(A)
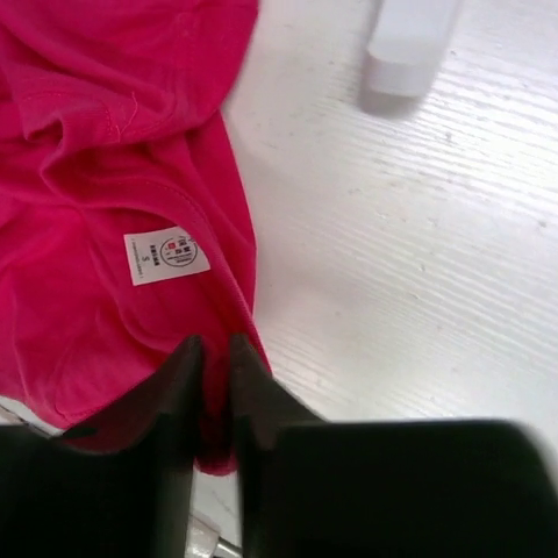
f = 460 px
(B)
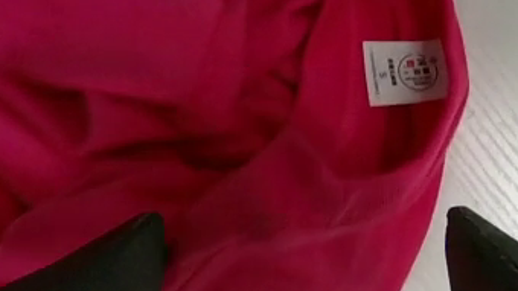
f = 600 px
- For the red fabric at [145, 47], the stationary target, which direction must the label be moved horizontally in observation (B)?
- left
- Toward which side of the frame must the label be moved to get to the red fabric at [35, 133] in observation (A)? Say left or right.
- left
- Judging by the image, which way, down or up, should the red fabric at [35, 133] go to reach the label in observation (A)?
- down
